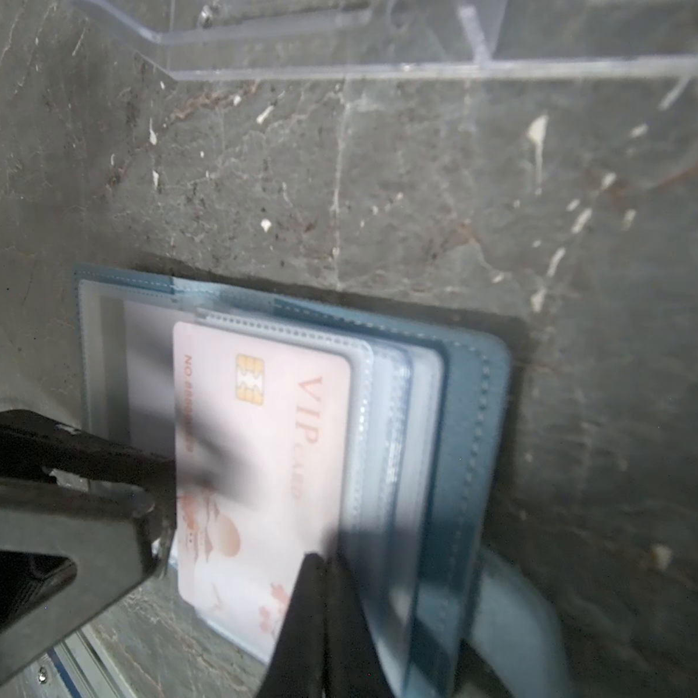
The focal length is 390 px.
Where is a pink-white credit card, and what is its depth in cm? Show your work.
Pixel: (263, 396)
Opposite edges: (262, 339), (262, 659)
Span in pixels = 659 − 339 = 320 px
Physical span ≈ 8.5 cm
Distance = focal length × physical span ÷ span in pixels = 390 × 8.5 ÷ 320 = 10.4 cm
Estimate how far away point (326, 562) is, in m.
0.093
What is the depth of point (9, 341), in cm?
24.9
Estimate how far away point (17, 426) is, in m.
0.133
